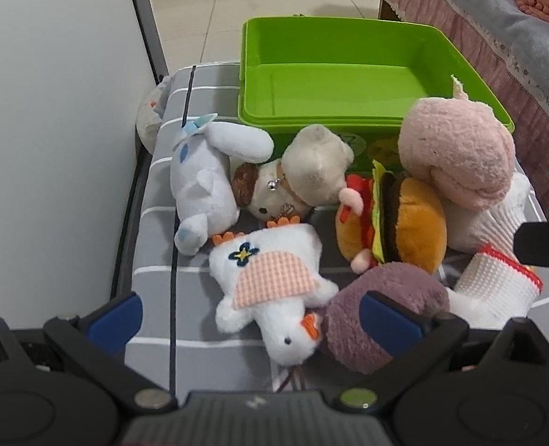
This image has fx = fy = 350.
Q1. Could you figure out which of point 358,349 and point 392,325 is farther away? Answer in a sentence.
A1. The more distant is point 358,349.

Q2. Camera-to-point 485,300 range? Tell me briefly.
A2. Maybe 0.211 metres.

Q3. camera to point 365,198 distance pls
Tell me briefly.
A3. Roughly 0.234 metres.

